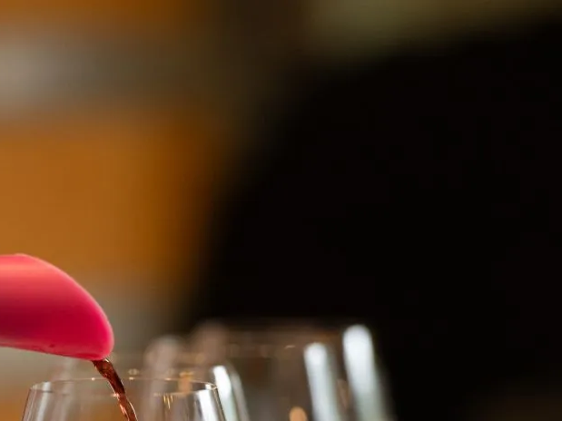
### Is the gap between the camera and the glass rim at (126,379) smaller than 100 cm?
yes

### Where along the depth axis is the pink silicone pour spout, counting from the camera? Report lengths in centimetres.
approximately 54.5 cm

### The glass rim at (126,379) from the pink silicone pour spout at (20,301), distance? Report lengths in centimetres.
approximately 5.6 cm

### What is the depth value of the point at (189,410)? Report lengths in centimetres.
approximately 58.1 cm

### What is the Euclidean distance between the point at (124,388) and the point at (189,410)? Report lengths in centimetres.
approximately 1.9 cm

### From the camera, how far is the point at (124,388)? Report lengths in centimetres.
approximately 58.6 cm

### How far is the point at (129,414) from the point at (127,389)? Report lengths in centimetres.
approximately 0.8 cm

### What's the camera's distance to the point at (129,414)? Report lengths in centimetres.
approximately 58.3 cm

